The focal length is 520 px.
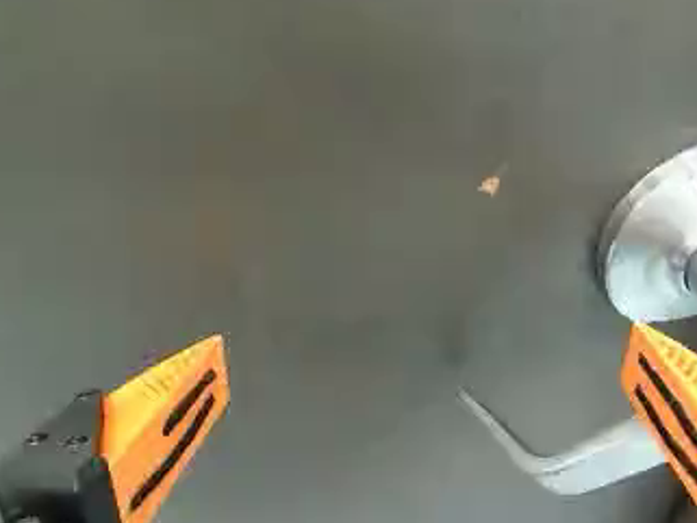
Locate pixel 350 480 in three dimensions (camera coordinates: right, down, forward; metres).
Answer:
(0.002, 0.111, 0.272)

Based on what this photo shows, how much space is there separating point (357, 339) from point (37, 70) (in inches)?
5.45

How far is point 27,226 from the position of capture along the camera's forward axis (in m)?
0.179

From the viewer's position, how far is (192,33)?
0.483 feet

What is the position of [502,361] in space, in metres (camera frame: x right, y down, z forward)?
(0.070, 0.045, 0.231)

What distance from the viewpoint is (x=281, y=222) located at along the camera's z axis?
18.3 centimetres

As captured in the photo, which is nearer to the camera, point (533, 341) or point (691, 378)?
point (691, 378)

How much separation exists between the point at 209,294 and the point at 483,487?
19.0cm

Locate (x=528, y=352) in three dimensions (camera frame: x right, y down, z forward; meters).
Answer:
(0.082, 0.041, 0.229)

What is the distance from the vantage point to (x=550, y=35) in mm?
150

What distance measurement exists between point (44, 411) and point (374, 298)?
0.452 ft

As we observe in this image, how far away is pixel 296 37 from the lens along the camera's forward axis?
0.149 m

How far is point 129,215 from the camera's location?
179mm

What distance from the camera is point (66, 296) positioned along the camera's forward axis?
19.6cm

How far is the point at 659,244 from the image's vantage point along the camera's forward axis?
18.5cm

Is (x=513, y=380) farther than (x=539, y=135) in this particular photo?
Yes

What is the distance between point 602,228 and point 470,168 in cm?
6.3

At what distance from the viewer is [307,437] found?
0.250 meters

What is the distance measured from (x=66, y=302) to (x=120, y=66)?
89 millimetres

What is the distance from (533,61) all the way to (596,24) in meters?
0.022

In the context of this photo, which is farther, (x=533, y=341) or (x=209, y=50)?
(x=533, y=341)
